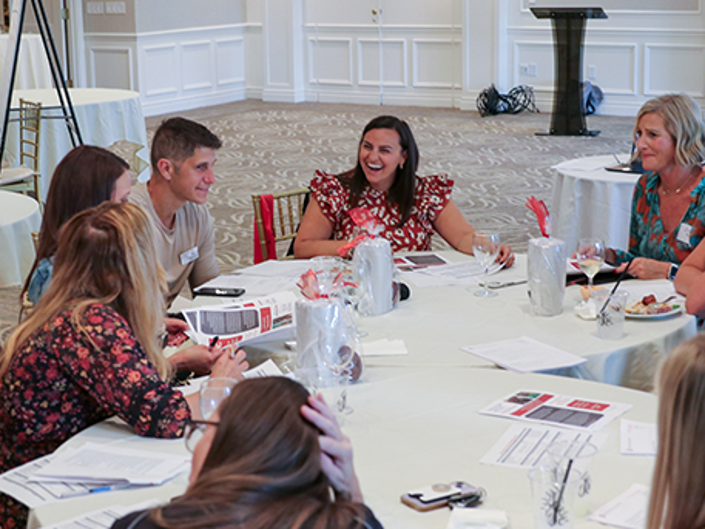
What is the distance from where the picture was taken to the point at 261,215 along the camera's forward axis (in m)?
4.12

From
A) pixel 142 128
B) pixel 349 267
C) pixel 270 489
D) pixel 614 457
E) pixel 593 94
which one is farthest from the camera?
pixel 593 94

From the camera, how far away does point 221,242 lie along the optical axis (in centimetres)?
665

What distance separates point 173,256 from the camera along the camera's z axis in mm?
3661

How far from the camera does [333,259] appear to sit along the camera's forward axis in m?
3.44

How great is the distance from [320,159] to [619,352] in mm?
7122

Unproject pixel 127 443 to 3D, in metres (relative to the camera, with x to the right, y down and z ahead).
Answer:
(-0.47, 0.37, 2.04)

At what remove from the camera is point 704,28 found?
1088cm

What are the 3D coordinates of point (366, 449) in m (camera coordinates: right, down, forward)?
(0.03, 0.38, 1.99)

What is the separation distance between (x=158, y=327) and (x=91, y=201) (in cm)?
81

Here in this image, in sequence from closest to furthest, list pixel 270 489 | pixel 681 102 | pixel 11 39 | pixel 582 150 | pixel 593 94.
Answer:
pixel 270 489 → pixel 681 102 → pixel 11 39 → pixel 582 150 → pixel 593 94

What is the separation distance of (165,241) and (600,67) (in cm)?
921

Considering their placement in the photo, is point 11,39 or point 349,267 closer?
point 349,267

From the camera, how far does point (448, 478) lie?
1843 mm

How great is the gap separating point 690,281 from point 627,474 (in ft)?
4.63

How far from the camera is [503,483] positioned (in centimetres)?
182

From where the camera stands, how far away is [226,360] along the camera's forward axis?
2260 mm

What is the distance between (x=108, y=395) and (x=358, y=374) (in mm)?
621

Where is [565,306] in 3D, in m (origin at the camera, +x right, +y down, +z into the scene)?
(0.65, 0.13, 2.95)

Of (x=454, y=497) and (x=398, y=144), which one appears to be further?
(x=398, y=144)

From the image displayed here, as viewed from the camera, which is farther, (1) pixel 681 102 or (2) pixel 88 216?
(1) pixel 681 102

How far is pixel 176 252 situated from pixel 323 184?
638 millimetres

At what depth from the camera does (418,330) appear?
109 inches
